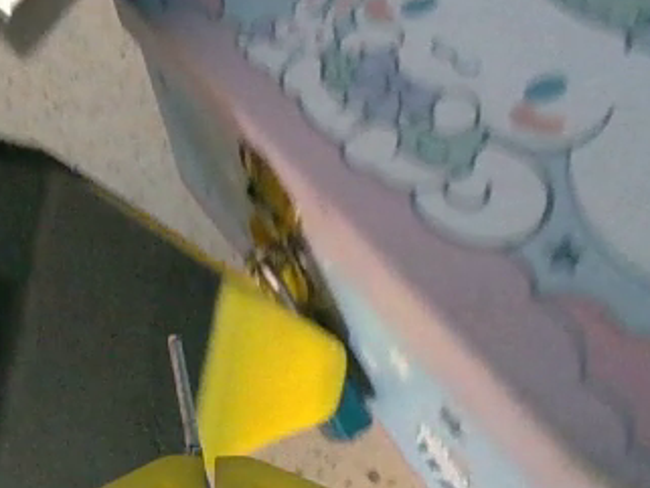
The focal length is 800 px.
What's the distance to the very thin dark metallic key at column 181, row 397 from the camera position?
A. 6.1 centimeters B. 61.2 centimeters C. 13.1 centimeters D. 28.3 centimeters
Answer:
C. 13.1 centimeters
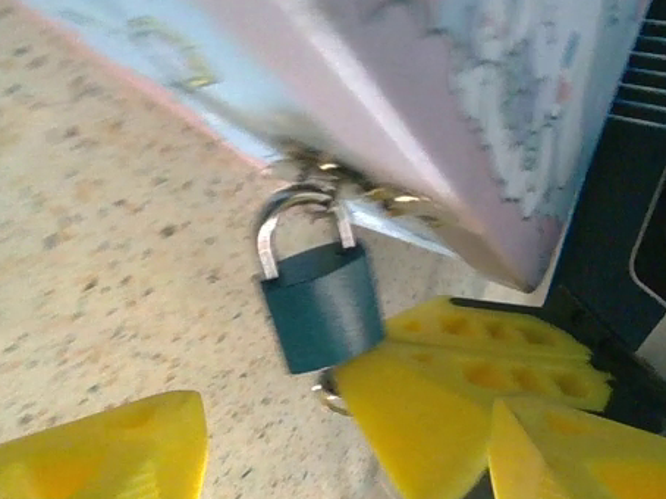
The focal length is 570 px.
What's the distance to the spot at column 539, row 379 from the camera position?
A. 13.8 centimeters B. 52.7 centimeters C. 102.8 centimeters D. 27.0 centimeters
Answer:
A. 13.8 centimeters
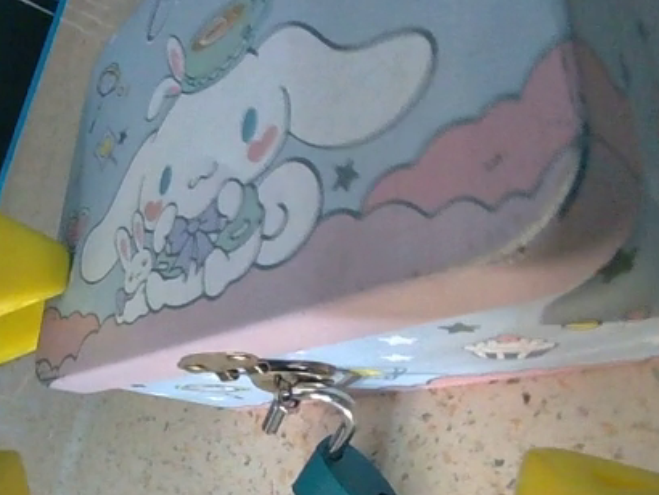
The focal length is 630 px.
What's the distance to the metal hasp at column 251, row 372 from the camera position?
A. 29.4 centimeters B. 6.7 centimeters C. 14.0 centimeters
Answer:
C. 14.0 centimeters
